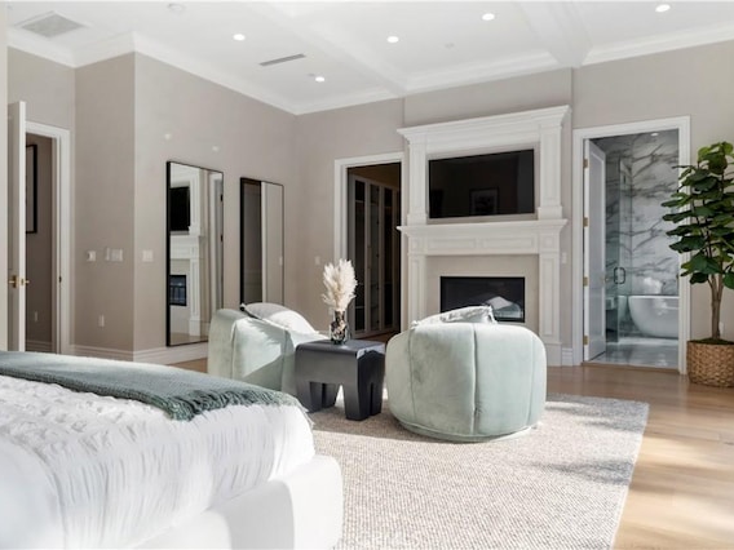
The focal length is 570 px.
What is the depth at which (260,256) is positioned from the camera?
664 centimetres

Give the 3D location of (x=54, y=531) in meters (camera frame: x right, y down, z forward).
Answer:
(-0.55, 0.45, 1.01)

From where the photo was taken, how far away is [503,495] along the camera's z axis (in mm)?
2265

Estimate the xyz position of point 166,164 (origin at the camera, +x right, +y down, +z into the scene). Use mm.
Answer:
(-1961, -1079, 5566)

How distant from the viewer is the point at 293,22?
186 inches

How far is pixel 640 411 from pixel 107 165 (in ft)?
16.2

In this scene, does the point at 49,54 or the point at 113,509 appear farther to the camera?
the point at 49,54

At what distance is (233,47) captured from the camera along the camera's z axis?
541 centimetres

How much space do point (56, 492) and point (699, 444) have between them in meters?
3.04

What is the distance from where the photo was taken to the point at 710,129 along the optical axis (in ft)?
16.3

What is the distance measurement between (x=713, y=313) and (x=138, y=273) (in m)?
4.97

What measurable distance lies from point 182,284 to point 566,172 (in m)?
3.94

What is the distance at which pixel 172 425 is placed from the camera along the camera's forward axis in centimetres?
133

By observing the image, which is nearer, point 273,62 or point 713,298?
point 713,298

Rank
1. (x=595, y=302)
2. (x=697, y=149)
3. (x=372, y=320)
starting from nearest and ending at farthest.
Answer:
(x=697, y=149) < (x=595, y=302) < (x=372, y=320)

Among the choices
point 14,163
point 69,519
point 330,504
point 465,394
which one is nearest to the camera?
point 69,519

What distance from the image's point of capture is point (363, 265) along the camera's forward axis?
7949 mm

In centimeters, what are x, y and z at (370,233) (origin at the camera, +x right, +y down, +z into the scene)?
(5, -60, 814)

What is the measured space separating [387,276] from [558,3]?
504 cm

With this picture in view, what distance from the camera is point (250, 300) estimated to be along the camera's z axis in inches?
256

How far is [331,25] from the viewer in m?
4.93

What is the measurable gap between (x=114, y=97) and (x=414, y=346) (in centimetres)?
404

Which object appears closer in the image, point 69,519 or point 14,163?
point 69,519
